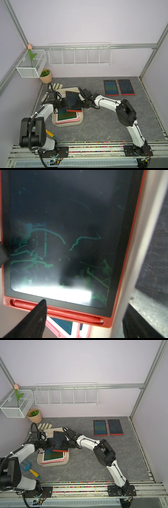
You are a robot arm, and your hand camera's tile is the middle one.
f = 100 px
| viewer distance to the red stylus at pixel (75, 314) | 10.3 cm |
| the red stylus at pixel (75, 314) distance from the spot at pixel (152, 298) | 8.4 cm |
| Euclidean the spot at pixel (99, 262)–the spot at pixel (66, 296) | 4.9 cm |
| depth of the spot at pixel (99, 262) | 8.8 cm |
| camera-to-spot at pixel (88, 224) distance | 8.3 cm |
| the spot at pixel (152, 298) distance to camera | 10.6 cm |
